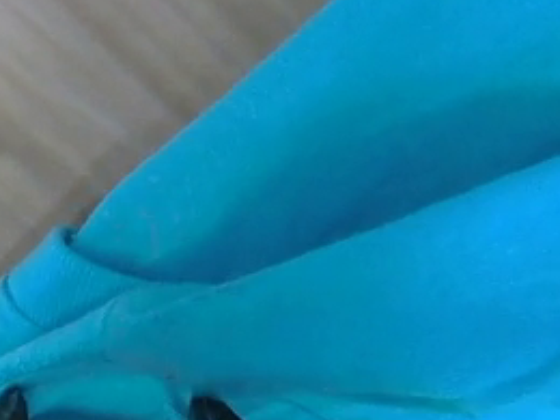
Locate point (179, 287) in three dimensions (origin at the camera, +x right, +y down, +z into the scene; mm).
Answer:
(-16, 13, 137)

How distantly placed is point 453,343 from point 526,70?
0.04 metres

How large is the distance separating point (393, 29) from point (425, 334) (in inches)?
1.86

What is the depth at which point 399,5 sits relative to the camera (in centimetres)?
12.1

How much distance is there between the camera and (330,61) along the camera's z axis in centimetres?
12.5

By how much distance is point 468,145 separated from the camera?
5.06 inches

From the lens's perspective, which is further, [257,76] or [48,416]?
[48,416]

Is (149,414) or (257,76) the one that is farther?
(149,414)

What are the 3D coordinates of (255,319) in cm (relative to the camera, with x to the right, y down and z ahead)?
(-0.4, 1.8, 13.8)

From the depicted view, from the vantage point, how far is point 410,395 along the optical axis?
142mm

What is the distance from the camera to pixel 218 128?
0.426ft

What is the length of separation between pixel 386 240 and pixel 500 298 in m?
0.02

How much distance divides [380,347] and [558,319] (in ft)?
0.09

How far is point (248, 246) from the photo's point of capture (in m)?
0.14

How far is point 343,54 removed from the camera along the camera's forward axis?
0.408 ft

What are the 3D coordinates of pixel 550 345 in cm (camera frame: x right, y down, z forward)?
(4.1, 2.1, 13.7)

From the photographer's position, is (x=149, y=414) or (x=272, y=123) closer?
(x=272, y=123)

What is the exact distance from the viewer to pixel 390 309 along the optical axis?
137 millimetres

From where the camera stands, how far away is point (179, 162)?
0.13 m
